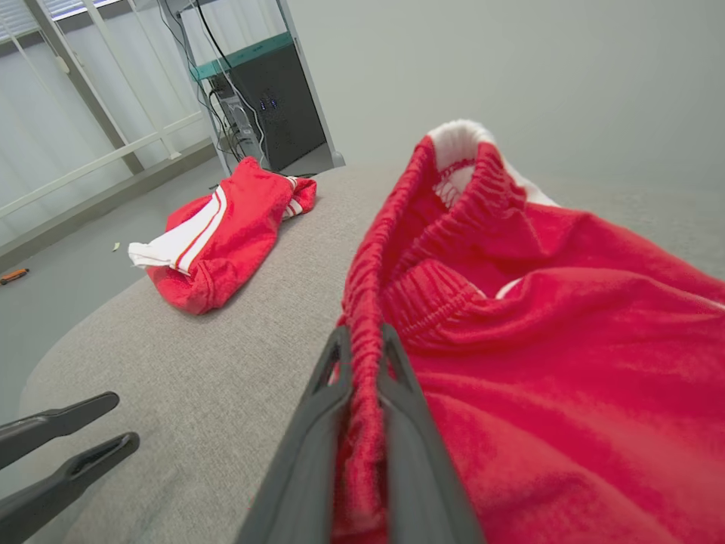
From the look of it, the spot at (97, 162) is 6ft from the camera.
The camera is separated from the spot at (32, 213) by 6ft.
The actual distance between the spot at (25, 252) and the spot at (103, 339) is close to 6ft.
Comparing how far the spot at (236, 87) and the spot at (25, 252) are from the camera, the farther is the spot at (25, 252).
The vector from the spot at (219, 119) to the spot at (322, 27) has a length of 3ft.
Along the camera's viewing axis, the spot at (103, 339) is 1ft out.
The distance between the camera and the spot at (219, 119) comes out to 5ft.
